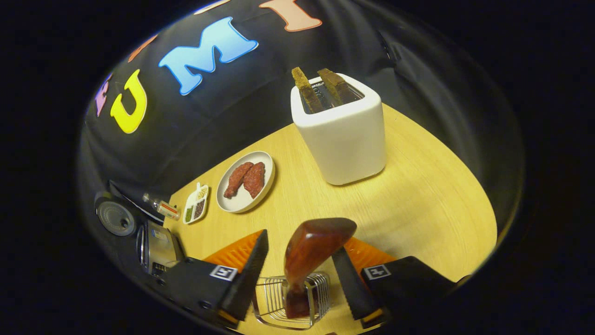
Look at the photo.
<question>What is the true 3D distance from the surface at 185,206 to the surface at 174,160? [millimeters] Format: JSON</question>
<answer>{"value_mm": 264}</answer>
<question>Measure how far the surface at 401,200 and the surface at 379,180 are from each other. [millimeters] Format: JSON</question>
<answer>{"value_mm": 56}</answer>
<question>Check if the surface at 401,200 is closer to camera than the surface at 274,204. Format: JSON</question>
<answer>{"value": true}</answer>
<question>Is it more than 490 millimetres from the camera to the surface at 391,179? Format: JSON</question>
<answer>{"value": false}</answer>
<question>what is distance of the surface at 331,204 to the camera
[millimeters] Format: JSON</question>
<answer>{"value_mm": 239}</answer>
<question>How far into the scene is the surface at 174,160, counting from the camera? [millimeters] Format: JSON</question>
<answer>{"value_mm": 528}</answer>
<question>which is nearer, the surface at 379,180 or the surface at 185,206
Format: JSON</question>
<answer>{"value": "surface at 379,180"}</answer>
